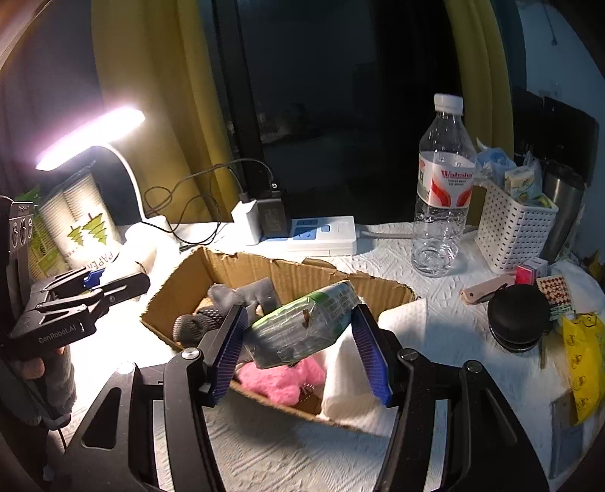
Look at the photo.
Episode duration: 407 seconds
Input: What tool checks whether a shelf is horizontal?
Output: A spirit level
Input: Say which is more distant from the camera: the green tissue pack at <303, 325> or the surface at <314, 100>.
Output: the surface at <314, 100>
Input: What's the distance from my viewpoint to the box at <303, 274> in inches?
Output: 9.3 in
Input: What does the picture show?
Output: A robotic gripper holds a green and grey packet above an open box of soft items on a cluttered table, with a lit lamp and a water bottle nearby.
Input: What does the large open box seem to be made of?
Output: Brown cardboard
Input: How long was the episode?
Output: 407 seconds
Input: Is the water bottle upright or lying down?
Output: The water bottle is standing upright.
